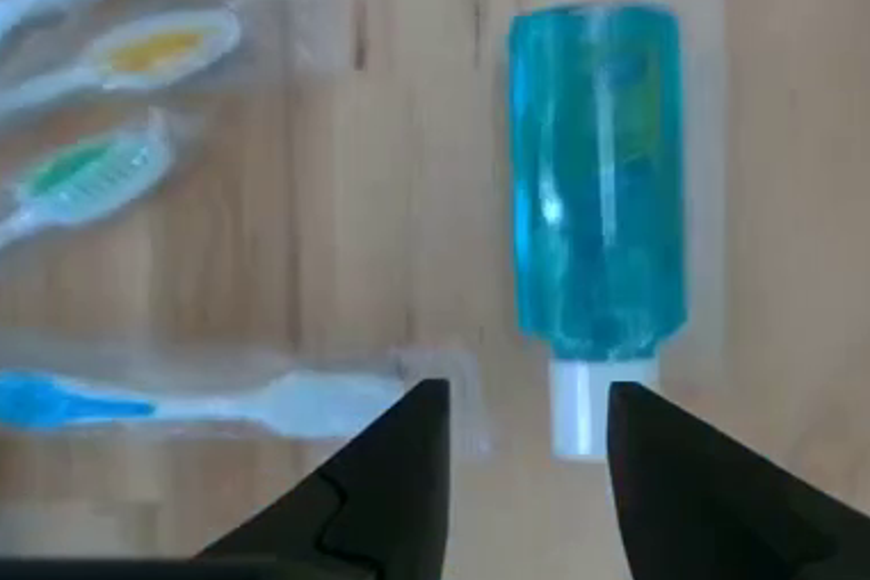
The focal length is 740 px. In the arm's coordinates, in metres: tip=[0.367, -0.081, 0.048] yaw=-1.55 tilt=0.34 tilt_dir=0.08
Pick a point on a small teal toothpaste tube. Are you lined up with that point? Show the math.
Small teal toothpaste tube: at (597, 179)
Where the gripper would land: (512, 359)
Gap right in the image ≈ 0.016 m
Gap up in the image ≈ 0.038 m
Image right, in the arm's axes = (cos(yaw), sin(yaw)) = (cos(-1.55), sin(-1.55)) = (0.021, -1.000)
Image up, in the arm's axes = (-sin(yaw), cos(yaw)) = (1.000, 0.021)
Move = gap right * image right + gap up * image up = 0.016 * (0.021, -1.000) + 0.038 * (1.000, 0.021) = (0.038, -0.015) m
Goal = tip + move = (0.367, -0.081) + (0.038, -0.015) = (0.405, -0.096) m
Distance to move = sqrt(0.038^2 + (-0.015)^2) = 0.041 m
Lined up (within 0.02 m)? 0.041 >= 0.02, so no
